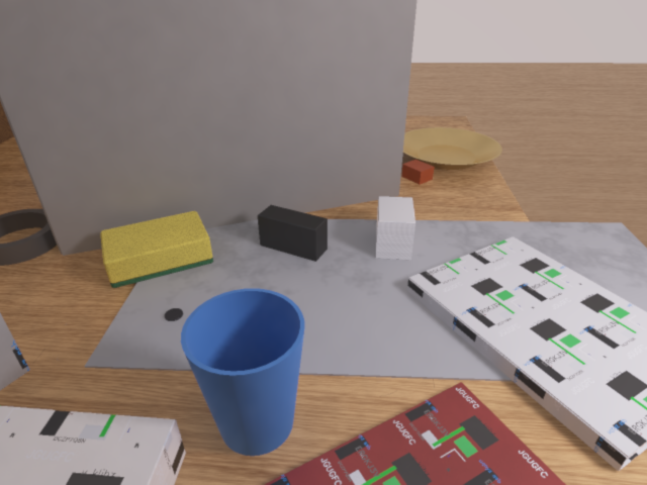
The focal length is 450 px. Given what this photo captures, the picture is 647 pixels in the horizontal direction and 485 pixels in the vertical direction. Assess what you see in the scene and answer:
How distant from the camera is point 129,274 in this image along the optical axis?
0.484m

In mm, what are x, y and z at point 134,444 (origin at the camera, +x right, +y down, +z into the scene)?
(-122, 130, 289)

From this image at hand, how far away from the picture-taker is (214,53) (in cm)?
48.4

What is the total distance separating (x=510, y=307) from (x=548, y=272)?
0.081m

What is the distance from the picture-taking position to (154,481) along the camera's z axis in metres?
0.275

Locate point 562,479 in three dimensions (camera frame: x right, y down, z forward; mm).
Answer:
(163, 162, 310)

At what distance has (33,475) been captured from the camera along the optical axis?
0.272 meters

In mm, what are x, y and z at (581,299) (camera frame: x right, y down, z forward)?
(249, 55, 439)

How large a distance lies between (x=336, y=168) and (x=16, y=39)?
37.0 centimetres

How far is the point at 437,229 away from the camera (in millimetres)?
582

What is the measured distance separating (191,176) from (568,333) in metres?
0.435

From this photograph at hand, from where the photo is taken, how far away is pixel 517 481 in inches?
11.79

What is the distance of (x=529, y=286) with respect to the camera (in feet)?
1.496

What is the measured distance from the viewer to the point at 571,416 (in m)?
0.335

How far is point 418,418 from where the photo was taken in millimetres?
340

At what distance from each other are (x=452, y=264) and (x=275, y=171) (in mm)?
249

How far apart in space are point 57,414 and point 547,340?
0.389 meters

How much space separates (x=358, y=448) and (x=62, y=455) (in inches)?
7.64
